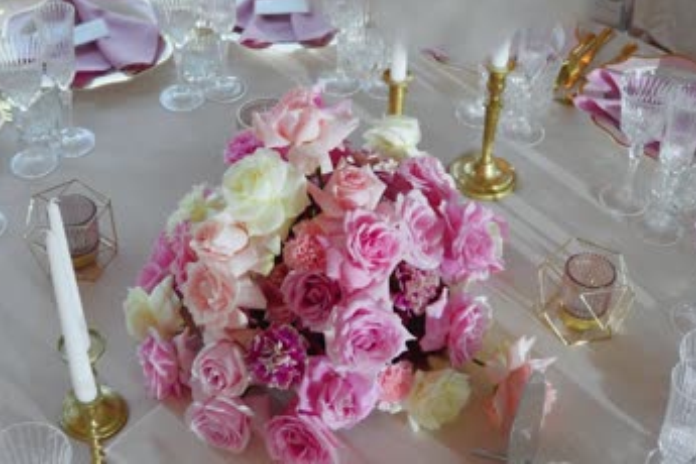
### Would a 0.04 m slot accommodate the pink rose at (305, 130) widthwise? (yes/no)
No.

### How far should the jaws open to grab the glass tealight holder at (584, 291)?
0.11 m, roughly.

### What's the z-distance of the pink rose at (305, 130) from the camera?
I'd say 1.55 m.

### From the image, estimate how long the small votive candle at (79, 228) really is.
I make the small votive candle at (79, 228) about 0.08 m.

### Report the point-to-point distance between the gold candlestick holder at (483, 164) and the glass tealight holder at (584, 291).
I'd say 0.26 m.

